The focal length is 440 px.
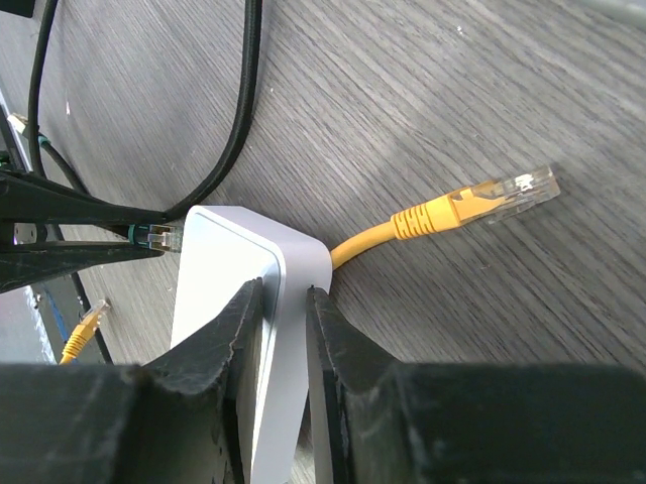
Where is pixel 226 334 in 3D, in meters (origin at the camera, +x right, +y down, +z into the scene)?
(-0.022, 0.021, 0.096)

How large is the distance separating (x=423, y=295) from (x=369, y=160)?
0.048 m

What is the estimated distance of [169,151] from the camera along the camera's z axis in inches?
9.12

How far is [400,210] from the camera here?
0.465 feet

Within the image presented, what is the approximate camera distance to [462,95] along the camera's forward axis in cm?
12.5

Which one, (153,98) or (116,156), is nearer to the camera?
(153,98)

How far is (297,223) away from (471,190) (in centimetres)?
7.4

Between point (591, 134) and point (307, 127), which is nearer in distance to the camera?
point (591, 134)

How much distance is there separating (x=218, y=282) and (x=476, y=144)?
0.103m

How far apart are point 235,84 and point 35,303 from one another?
0.378m

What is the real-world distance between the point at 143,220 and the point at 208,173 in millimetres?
40

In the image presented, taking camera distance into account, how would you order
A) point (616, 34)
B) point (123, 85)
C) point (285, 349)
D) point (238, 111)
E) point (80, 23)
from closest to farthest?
point (616, 34), point (285, 349), point (238, 111), point (123, 85), point (80, 23)

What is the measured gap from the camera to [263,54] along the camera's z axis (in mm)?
175

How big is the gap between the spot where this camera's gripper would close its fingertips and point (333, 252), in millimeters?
23

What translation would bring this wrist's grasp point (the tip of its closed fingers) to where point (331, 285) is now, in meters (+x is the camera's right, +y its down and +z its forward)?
(0.016, -0.001, 0.015)

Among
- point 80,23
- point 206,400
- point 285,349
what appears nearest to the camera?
point 206,400

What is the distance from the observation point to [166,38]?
8.78 inches

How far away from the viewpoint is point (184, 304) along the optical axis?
187 millimetres

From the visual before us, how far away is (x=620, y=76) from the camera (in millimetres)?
101

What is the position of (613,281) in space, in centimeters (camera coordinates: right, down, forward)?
(6.8, 0.9, 10.6)

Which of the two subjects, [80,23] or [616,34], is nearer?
[616,34]

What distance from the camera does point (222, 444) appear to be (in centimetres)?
6.4

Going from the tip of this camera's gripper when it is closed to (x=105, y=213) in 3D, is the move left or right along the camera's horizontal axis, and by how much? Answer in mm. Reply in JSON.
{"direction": "left", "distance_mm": 89}

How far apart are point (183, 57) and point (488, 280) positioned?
0.589 ft

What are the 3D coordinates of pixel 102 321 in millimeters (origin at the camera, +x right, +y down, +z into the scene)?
(-170, 61, 325)

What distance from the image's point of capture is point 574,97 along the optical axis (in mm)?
107

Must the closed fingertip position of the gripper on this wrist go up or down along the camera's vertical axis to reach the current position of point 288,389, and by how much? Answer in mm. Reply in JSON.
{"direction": "down", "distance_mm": 36}
